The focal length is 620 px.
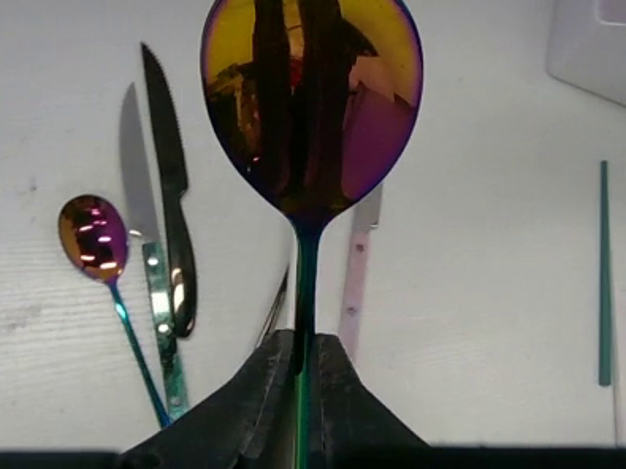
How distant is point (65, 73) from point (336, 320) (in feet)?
0.827

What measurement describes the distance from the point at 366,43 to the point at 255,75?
2.0 cm

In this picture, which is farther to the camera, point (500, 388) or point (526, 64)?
point (526, 64)

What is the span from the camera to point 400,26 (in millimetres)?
104

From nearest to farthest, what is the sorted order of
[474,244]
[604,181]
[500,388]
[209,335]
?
[209,335]
[500,388]
[474,244]
[604,181]

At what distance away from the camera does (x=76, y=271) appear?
1.283 feet

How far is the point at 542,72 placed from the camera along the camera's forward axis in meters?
0.531

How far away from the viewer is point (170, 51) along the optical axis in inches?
18.11

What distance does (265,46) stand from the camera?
108 mm

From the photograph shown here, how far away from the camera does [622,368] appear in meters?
0.449

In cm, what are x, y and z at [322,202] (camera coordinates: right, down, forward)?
(0.2, -0.6, 12.2)

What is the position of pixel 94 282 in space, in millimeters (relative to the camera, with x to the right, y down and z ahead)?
(-137, 31, 391)

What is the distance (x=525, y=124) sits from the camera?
50.7 centimetres

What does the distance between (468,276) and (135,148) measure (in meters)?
0.251

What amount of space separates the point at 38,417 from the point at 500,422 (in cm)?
29.5

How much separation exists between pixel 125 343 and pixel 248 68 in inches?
12.05

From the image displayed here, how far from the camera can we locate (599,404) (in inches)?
17.13

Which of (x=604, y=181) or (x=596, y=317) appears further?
(x=604, y=181)

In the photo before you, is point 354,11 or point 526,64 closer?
point 354,11

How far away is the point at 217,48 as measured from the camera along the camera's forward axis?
0.358 feet

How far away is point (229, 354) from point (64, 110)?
0.199 metres

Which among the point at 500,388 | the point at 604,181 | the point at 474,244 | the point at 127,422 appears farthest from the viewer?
the point at 604,181

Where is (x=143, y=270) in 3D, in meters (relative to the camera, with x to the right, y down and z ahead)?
(-0.109, 0.023, 0.400)
